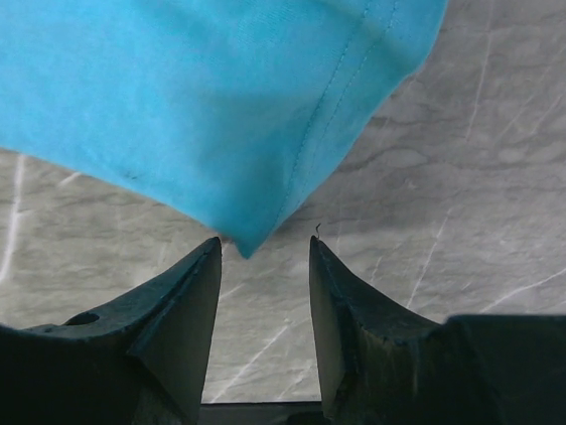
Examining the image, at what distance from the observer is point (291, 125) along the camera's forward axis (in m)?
0.123

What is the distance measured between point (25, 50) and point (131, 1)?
3.2 centimetres

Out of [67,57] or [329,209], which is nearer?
[67,57]

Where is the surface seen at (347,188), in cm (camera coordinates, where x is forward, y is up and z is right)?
(14.5, 0.9, 2.4)

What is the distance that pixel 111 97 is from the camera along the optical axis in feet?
0.369

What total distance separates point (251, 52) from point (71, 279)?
4.78 inches

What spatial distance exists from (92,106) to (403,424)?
0.112 meters

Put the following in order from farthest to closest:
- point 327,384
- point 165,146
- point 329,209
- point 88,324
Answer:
point 329,209 > point 165,146 > point 327,384 > point 88,324

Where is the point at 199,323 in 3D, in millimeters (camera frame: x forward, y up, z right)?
(113, -31, -24)

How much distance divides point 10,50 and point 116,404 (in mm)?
95

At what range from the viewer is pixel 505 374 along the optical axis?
31mm

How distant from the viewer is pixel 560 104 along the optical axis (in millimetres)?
129

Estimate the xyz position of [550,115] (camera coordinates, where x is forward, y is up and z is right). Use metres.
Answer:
(0.132, 0.033, 0.090)

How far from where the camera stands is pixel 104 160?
0.125 meters

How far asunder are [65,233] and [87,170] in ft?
0.112

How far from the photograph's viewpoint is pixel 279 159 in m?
0.130

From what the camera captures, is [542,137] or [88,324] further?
[542,137]

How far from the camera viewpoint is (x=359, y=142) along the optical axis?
0.132 metres

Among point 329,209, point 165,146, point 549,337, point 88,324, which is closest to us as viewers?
point 549,337

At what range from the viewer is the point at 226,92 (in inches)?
4.44

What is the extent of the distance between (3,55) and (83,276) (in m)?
0.092

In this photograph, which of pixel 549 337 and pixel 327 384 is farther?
pixel 327 384

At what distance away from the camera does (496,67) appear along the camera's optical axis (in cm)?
11.9
